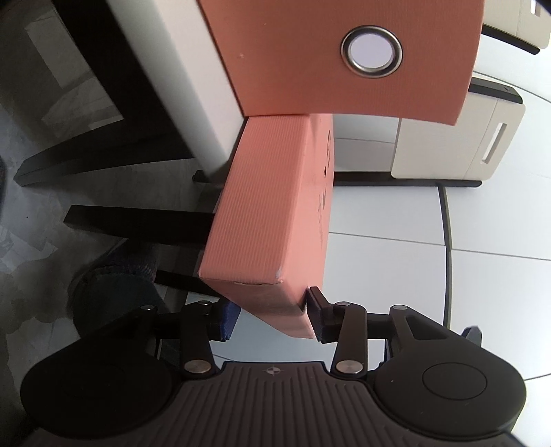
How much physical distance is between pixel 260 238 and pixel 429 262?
678 mm

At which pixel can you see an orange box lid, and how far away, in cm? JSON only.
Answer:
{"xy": [271, 206], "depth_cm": 10.1}

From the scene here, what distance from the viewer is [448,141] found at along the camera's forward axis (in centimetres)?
48.0

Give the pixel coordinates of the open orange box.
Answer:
(344, 55)

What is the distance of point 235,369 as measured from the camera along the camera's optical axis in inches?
2.36

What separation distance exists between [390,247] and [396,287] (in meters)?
0.11

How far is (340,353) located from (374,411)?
0.03 m

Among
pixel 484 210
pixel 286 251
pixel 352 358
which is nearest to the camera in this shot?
pixel 352 358

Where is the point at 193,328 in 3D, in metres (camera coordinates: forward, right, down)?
(0.082, -0.028, 0.034)

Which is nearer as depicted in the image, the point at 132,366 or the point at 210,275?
the point at 132,366

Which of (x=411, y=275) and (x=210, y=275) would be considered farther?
(x=411, y=275)

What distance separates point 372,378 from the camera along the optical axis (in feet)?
0.19

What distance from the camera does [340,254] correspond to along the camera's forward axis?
0.68 m

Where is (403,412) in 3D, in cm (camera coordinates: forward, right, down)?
(4.1, 2.9, 4.0)

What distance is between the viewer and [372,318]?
0.09 m

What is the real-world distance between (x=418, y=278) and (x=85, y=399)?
716mm

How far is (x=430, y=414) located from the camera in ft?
0.12

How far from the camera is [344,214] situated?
0.72m

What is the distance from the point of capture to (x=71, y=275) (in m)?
0.39
